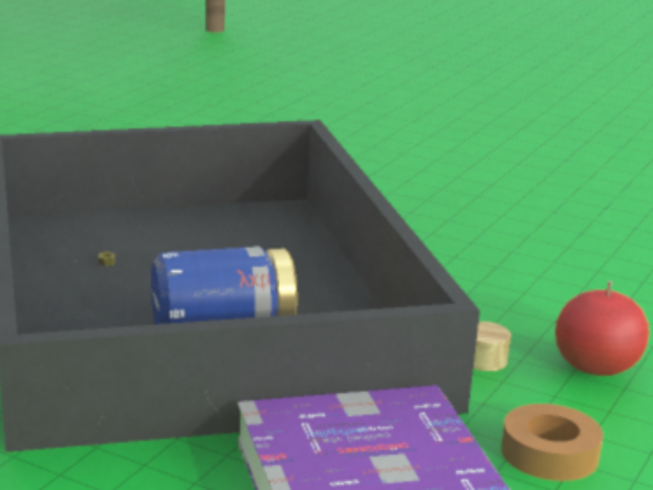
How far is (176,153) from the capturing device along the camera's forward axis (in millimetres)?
1112

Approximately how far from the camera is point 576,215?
3.814 feet

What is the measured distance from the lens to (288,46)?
5.561 ft

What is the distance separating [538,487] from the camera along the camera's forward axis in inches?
29.48

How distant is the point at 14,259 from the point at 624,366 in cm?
48.4

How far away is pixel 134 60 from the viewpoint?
5.264ft

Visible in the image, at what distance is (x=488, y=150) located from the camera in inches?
52.12

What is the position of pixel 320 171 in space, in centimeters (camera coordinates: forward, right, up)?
(111.1, -0.6, 6.5)

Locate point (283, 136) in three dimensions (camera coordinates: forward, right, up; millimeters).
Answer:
(1133, -39, 98)

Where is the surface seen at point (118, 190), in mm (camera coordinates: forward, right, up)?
(1112, -187, 49)

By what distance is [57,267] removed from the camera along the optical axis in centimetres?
99.7

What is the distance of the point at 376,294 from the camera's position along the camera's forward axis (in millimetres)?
966

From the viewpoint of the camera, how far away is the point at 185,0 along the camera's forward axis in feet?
6.351
